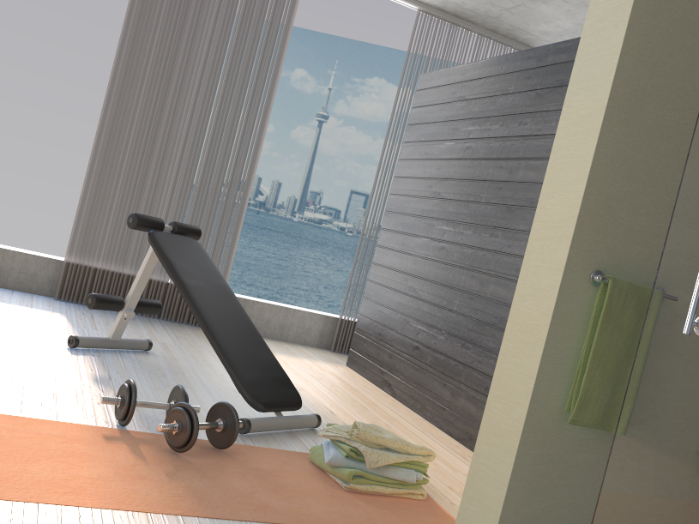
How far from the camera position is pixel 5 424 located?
2.56m

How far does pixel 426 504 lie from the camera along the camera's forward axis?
2.82m

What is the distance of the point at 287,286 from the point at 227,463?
107ft

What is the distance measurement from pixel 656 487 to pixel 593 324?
0.54 metres

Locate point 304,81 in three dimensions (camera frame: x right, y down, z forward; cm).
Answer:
(-211, -839, 3520)

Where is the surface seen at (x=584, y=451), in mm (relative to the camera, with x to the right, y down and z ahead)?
(686, 553, 2214)

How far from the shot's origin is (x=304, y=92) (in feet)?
115

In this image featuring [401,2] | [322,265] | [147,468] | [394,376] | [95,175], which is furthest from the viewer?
[322,265]

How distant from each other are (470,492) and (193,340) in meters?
2.97

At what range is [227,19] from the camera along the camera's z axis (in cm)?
530

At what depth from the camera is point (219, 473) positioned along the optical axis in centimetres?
260

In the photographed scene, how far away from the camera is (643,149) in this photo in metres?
2.16

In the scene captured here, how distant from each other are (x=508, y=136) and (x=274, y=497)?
2475mm

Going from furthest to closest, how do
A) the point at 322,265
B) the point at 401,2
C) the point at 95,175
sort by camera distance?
the point at 322,265, the point at 401,2, the point at 95,175

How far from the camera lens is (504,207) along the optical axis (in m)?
4.04

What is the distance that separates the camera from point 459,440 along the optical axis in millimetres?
3951

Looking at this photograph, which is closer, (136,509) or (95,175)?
(136,509)

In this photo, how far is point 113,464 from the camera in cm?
245

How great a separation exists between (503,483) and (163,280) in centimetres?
371

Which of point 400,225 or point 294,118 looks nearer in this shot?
point 400,225

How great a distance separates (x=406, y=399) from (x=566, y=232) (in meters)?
2.60

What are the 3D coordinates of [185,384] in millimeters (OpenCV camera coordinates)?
(-797, 597, 3723)

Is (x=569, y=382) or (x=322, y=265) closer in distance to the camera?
(x=569, y=382)
